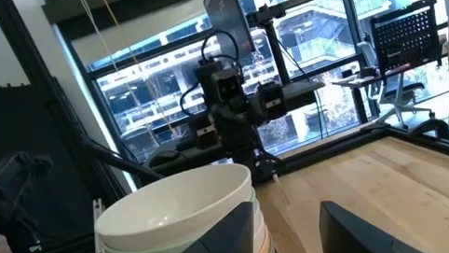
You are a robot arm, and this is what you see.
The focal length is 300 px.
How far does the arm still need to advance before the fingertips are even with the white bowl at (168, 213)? roughly 20.5 cm
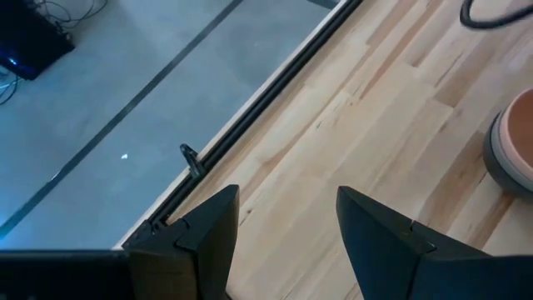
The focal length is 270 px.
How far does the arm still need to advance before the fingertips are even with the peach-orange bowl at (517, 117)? roughly 24.2 cm
